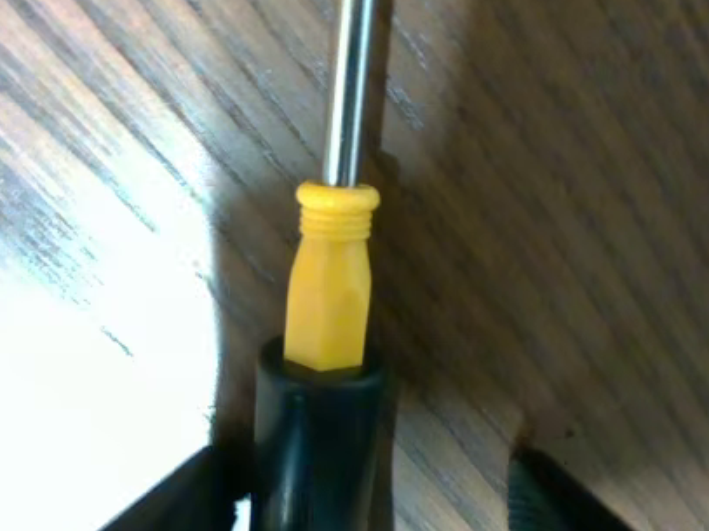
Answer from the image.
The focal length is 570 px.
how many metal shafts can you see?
just one
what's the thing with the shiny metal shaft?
a screwdriver
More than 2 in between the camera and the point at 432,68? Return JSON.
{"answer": true}
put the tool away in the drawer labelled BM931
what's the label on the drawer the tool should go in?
the drawer is labelled BM931.
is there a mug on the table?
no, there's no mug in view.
